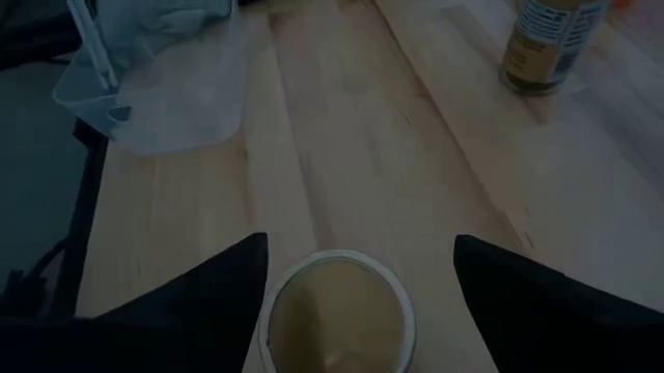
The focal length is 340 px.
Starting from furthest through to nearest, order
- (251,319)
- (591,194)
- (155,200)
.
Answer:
(155,200) > (591,194) > (251,319)

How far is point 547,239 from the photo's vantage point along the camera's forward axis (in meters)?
0.24

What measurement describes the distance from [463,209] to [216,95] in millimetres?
252

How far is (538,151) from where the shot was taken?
0.913ft

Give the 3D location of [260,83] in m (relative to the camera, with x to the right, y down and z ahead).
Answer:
(-0.082, -0.116, 0.371)

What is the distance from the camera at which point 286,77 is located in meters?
0.37

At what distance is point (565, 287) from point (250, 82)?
36.5 cm

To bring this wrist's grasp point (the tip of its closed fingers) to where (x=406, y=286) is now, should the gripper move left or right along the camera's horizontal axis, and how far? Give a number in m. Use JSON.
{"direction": "right", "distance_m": 0.039}

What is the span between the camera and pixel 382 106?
0.33m

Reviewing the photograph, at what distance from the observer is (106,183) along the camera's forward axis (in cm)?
32.4

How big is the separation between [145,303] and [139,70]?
442mm

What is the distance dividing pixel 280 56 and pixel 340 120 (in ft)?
0.43

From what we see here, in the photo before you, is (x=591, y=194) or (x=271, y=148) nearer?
(x=591, y=194)

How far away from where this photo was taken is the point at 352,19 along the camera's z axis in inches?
16.26

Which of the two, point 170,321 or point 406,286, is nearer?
point 170,321

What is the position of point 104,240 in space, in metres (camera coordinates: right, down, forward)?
(-0.200, 0.045, 0.290)

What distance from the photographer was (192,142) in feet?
1.09

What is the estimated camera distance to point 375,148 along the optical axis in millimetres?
303

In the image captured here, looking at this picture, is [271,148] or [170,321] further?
[271,148]

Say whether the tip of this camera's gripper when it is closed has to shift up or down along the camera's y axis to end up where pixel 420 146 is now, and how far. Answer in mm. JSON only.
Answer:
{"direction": "up", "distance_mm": 55}

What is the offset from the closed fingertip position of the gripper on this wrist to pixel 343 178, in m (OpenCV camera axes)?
(-0.003, -0.027, 0.181)

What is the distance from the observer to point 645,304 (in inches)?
8.28

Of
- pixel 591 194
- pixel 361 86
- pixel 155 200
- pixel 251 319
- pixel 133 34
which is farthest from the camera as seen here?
pixel 133 34

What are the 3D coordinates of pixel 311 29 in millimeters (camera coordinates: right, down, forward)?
(-29, -196, 414)

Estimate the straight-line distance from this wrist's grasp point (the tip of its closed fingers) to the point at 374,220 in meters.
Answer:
0.16

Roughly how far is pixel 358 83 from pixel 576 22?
0.612ft

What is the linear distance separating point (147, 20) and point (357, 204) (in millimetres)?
363
